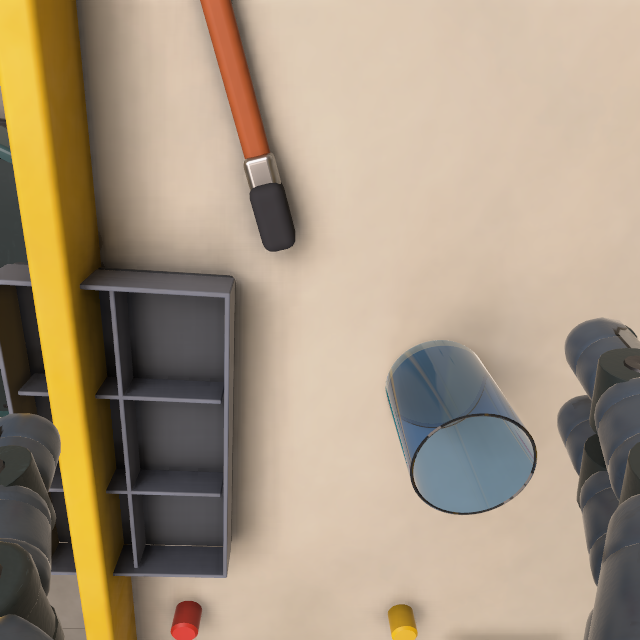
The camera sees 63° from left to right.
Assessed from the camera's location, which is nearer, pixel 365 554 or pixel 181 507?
pixel 181 507

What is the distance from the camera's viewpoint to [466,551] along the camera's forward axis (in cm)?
42.0

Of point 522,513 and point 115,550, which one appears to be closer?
point 115,550

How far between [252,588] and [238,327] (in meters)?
0.238

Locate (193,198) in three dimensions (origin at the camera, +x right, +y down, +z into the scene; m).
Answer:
(-0.072, -0.069, 0.294)

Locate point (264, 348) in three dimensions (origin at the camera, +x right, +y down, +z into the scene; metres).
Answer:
(-0.036, 0.019, 0.336)

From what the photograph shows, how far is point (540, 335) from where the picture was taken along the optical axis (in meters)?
0.340

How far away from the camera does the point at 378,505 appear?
39.5 cm

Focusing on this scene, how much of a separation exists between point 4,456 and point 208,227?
219 mm

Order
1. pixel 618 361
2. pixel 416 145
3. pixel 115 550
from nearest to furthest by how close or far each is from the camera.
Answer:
pixel 618 361, pixel 416 145, pixel 115 550

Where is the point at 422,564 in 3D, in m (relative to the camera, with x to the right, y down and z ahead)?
(0.084, 0.200, 0.423)

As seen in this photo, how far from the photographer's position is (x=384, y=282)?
32.0 centimetres

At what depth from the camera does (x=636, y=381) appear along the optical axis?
0.086 metres

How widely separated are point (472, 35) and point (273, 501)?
32.9 cm

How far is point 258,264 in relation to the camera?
31.2 cm

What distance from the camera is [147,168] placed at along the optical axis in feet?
0.940

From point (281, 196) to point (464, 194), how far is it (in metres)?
0.107

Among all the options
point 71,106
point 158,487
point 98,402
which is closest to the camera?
point 71,106

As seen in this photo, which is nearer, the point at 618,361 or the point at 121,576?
the point at 618,361

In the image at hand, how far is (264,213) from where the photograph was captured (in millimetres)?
278

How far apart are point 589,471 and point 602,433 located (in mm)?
20

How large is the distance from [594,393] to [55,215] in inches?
9.59

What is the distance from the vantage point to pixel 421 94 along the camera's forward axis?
0.277 metres
